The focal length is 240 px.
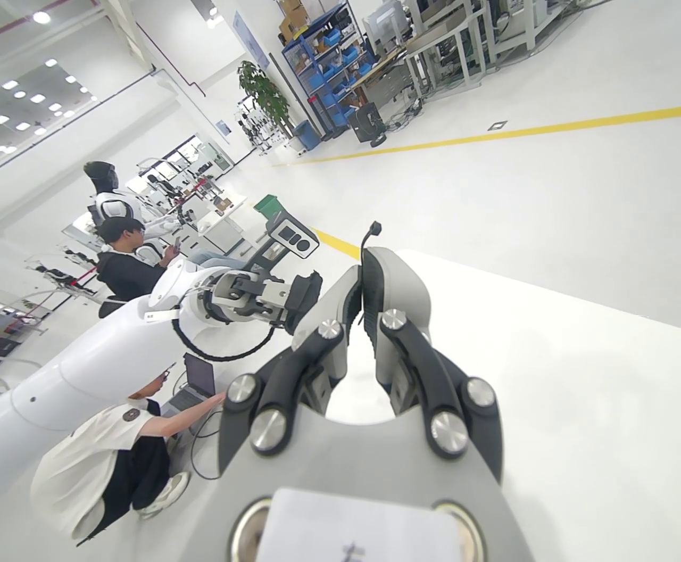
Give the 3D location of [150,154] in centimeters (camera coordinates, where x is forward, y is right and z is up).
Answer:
(499.0, -441.8, 228.5)

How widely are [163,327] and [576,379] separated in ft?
1.65

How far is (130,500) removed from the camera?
1.13 meters

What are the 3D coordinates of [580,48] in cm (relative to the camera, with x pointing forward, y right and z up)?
(229.5, 213.6, 208.6)

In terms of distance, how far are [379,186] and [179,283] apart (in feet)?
7.89

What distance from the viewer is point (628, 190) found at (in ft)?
3.80

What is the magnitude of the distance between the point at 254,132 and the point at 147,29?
91.63 inches

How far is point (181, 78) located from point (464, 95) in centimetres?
564.9

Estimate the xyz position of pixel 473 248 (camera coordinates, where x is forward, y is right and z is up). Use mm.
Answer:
(1398, 664, 83)

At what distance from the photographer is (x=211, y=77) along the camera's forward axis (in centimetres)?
508.1

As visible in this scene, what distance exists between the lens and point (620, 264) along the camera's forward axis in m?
0.98

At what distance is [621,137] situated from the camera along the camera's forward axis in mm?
1378

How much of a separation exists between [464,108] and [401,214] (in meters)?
1.81

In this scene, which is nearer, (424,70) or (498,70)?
(498,70)

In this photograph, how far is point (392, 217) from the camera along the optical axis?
202.4 centimetres

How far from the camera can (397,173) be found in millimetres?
2508

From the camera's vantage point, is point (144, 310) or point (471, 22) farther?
point (471, 22)

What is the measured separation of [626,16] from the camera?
2.27 m

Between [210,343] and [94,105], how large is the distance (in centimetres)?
593.5

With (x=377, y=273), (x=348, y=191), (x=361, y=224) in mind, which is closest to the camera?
(x=377, y=273)

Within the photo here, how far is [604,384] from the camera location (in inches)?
10.76

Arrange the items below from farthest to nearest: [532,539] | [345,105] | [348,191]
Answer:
[345,105] > [348,191] > [532,539]

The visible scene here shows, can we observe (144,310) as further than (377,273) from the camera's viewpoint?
Yes
